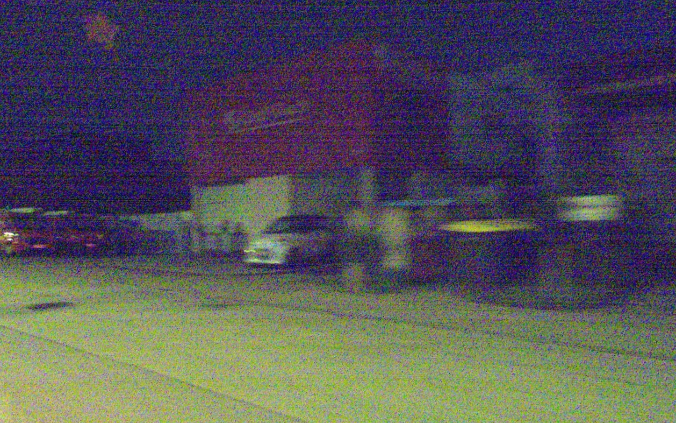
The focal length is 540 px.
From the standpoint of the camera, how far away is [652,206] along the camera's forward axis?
9796 mm

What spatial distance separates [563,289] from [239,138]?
15625mm

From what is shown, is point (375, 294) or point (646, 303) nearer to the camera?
point (646, 303)

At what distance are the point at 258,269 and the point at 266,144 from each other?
665 cm

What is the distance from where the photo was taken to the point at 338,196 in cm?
1863

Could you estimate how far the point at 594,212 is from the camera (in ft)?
29.4

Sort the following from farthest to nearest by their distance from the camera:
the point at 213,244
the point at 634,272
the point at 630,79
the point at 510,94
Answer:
the point at 510,94 > the point at 213,244 > the point at 630,79 > the point at 634,272

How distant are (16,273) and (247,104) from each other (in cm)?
1001

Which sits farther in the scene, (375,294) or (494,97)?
(494,97)

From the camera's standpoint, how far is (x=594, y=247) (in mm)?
8997

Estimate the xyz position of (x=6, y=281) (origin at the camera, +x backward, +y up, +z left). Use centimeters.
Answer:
(-1379, -176, 864)

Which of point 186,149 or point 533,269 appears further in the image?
point 186,149

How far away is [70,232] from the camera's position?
89.0 feet

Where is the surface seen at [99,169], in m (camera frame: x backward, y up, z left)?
(-54.09, 4.18, 24.34)

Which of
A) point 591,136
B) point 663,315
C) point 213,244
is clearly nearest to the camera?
point 663,315

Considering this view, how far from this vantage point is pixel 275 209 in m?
20.4

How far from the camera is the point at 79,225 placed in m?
29.2

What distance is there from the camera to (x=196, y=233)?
77.8ft

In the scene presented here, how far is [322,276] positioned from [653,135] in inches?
457

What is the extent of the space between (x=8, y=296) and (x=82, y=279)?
3.42m

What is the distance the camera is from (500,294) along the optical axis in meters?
8.98

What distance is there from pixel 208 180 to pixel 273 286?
12271 mm

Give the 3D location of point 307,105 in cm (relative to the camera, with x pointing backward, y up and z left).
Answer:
(-1919, 367, 111)
